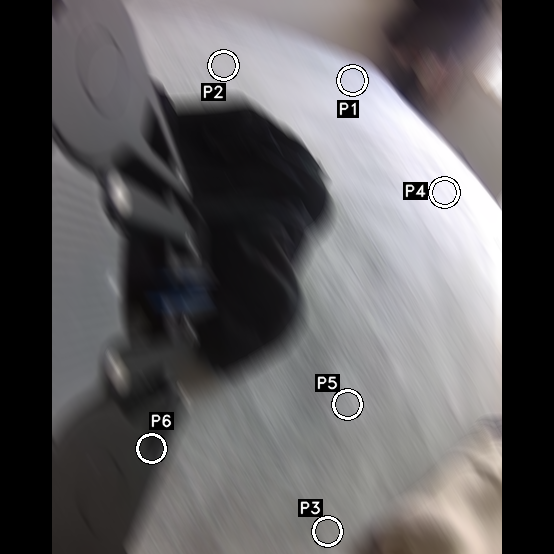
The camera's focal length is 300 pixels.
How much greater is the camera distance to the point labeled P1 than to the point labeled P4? ~10.6 inches
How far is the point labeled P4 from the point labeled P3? ~25.3 inches
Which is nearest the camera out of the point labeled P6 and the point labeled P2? the point labeled P6
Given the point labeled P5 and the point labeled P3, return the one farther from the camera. the point labeled P5
